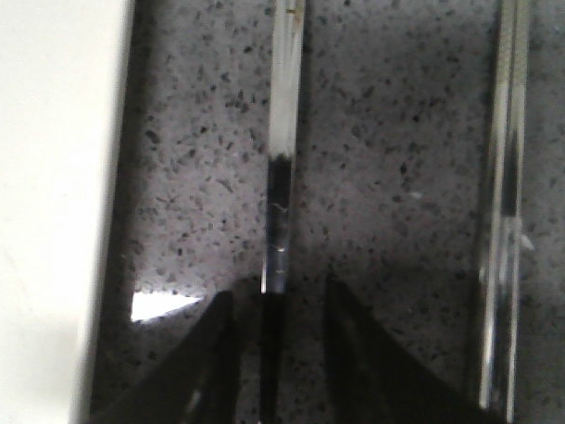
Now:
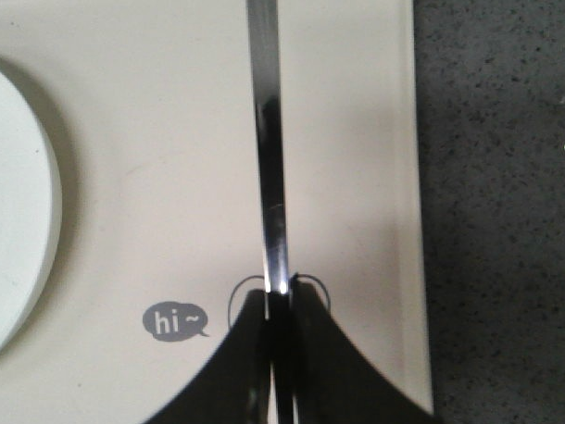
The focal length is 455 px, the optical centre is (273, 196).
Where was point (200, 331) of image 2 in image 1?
out of view
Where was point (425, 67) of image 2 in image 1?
[169, 4]
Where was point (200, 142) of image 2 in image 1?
out of view
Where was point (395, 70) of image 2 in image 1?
[112, 2]
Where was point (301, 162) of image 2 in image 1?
out of view
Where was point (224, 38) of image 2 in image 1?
out of view
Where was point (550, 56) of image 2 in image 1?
[360, 16]
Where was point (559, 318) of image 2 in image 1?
out of view
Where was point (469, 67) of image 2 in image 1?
[236, 16]
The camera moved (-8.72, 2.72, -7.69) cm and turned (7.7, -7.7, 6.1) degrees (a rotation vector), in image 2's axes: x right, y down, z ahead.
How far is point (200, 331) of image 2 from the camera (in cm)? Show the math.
Match in image 1: out of view, so can't triangulate
Estimated depth ≈ 21.4 cm
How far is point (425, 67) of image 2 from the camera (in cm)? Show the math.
Match in image 1: (169, 4)
Lens distortion: small
Without the rotation = (169, 4) rotated by (-7.7, 7.7, -6.1) degrees = (220, 84)
Shift in x = 220 - 425 = -205 px
Pixels from centre = 220 - 273 = -53 px
Depth = (focal length · move right - pixels from centre · move ahead) / shift = (455 · (-8.72) - (-53) · (-7.69)) / (-205) = (-3967.6 - 407.57) / (-205) = -4375.17 / (-205) = 21.3 cm
